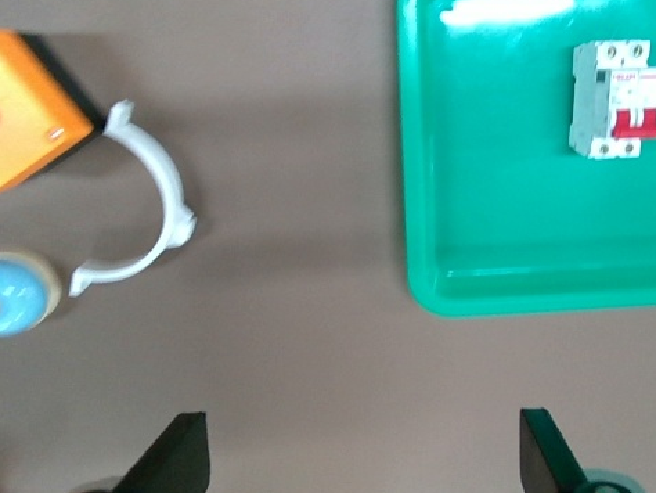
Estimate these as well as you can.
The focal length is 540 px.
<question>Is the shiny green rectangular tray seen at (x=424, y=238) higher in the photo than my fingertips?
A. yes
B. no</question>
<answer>A</answer>
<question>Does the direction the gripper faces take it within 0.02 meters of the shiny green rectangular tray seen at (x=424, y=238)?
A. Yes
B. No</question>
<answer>B</answer>
